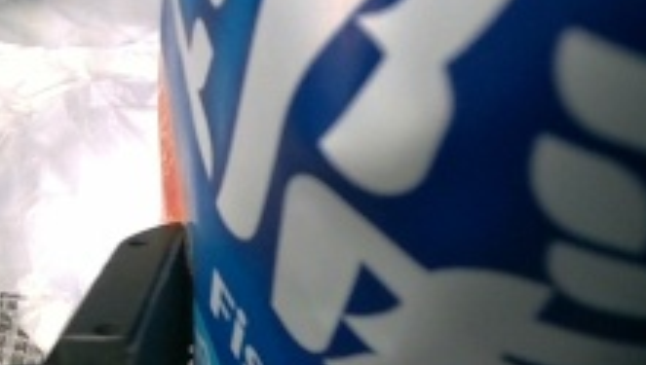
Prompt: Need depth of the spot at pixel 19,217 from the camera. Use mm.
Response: about 194 millimetres

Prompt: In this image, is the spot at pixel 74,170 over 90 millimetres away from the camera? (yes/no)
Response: yes

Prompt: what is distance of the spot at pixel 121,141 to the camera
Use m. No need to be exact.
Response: about 0.22 metres

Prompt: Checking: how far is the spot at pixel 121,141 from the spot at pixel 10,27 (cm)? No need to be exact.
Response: about 6 centimetres

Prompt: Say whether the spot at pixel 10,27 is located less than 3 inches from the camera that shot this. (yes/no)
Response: no

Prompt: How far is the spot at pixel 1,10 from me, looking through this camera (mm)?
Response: about 162 millimetres

